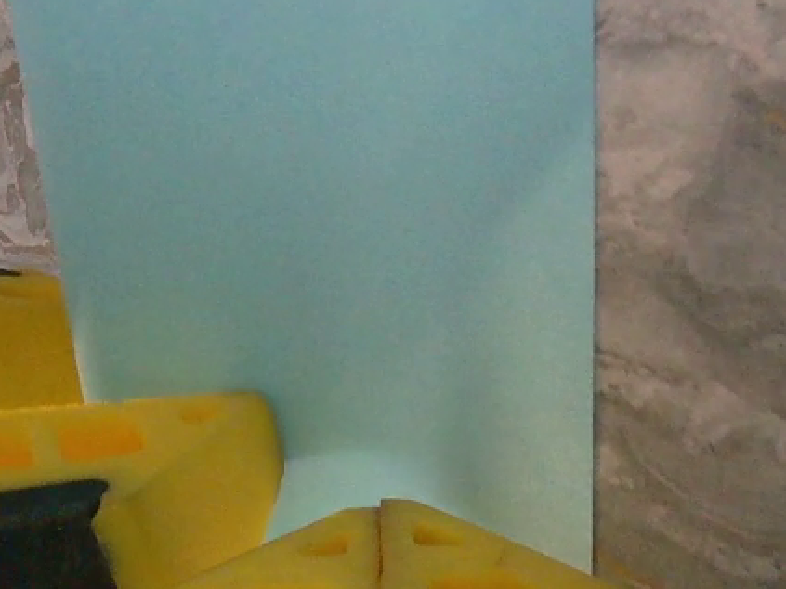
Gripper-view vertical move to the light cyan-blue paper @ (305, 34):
Up.
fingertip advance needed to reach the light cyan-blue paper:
29 mm.
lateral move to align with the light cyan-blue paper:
Left 10 mm.
